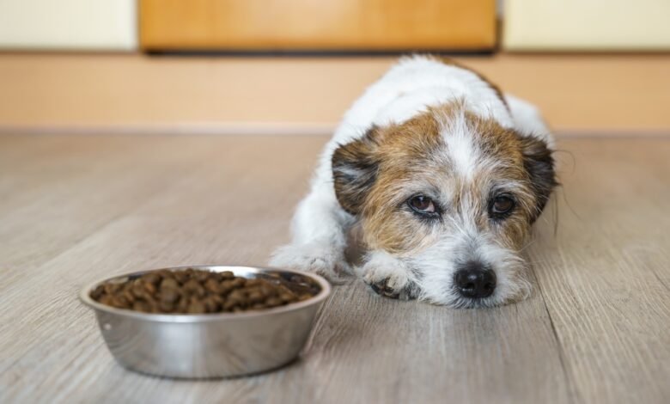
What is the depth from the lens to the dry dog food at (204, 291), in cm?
68.1
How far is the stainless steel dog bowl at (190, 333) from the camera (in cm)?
65.2
